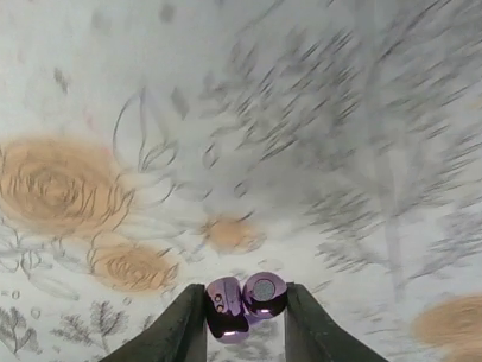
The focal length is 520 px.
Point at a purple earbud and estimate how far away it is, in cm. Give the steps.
Position in the image: (227, 321)
Edge pixels: (217, 279), (233, 342)
Apparent size = sqrt((233 - 217)^2 + (342 - 279)^2) = 65 px
Physical size ≈ 1.8 cm
Depth = focal length * physical size / apparent size = 520 * 1.8 / 65 = 14.4 cm
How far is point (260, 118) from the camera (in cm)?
13.3
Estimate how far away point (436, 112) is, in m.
0.135
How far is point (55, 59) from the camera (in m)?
0.118
